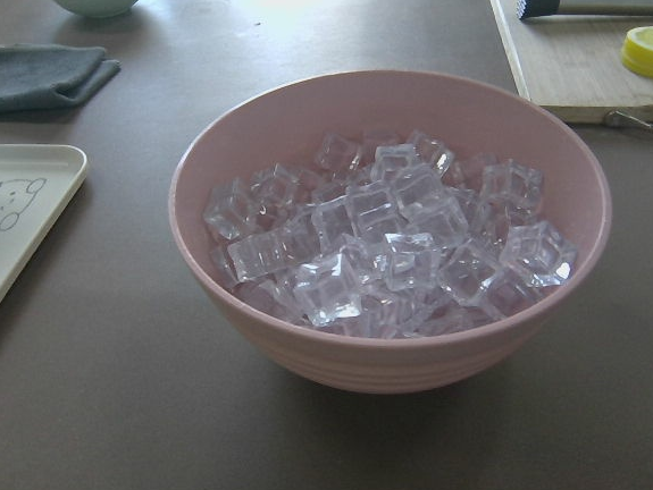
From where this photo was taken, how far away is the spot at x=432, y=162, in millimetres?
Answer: 314 millimetres
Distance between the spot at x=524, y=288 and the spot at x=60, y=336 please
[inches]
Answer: 9.4 inches
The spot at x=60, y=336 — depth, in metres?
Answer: 0.284 metres
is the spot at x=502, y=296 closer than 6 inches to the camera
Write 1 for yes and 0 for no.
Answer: 0
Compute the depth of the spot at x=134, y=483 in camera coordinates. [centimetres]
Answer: 23.7 centimetres
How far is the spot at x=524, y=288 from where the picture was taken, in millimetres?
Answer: 235 millimetres
